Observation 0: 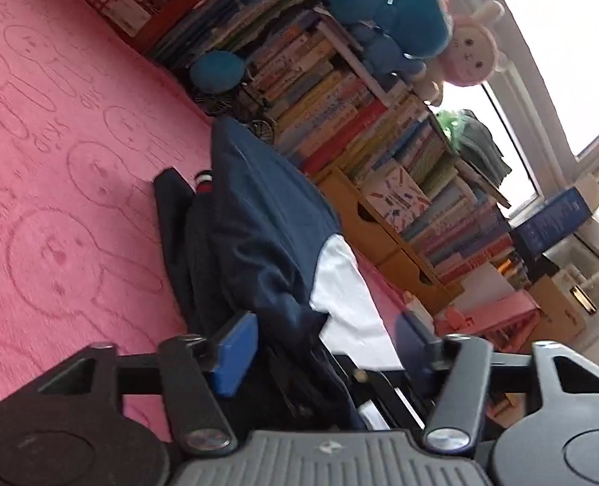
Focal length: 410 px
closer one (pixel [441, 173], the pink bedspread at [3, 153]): The pink bedspread at [3, 153]
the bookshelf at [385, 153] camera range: 79.0 cm
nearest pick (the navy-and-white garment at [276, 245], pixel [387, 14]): The navy-and-white garment at [276, 245]
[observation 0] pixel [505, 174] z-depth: 91.5 cm
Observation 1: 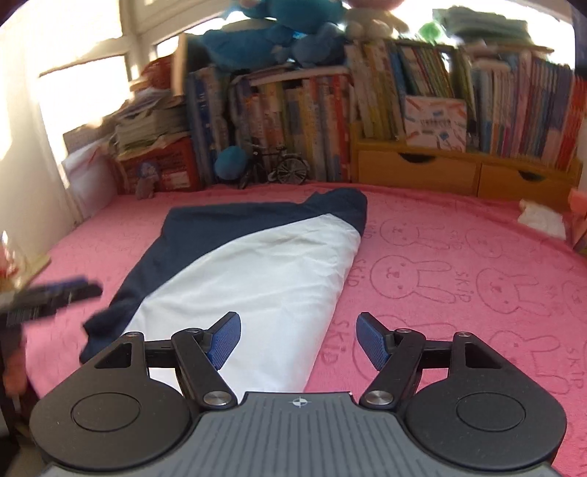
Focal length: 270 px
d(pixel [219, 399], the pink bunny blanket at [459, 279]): 31.2 cm
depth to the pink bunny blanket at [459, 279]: 28.8 cm
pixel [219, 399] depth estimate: 5.6 cm
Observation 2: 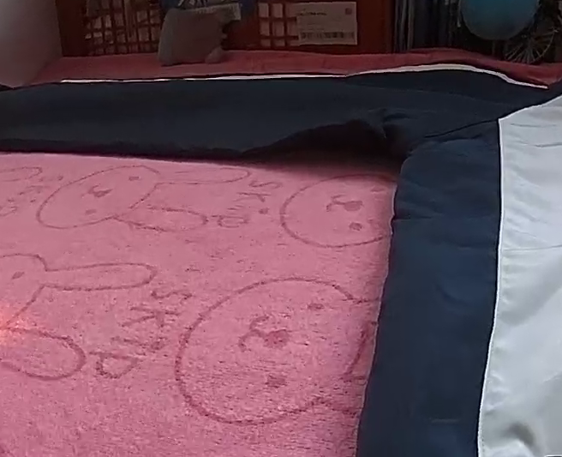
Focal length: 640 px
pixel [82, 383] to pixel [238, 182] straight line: 15.9 cm
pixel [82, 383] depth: 19.4 cm
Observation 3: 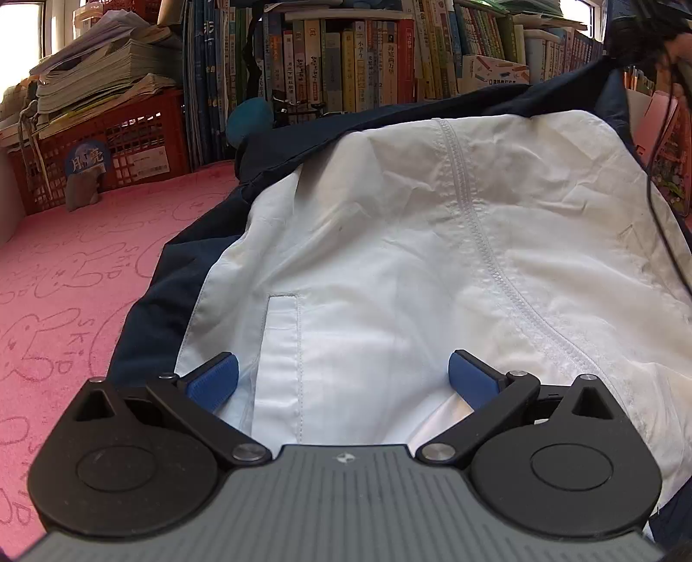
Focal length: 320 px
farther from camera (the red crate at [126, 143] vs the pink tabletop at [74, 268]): The red crate
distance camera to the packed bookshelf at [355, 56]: 42.6 cm
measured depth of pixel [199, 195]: 35.1 cm
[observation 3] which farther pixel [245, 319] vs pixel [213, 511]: Pixel [245, 319]
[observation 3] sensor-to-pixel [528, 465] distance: 4.9 cm
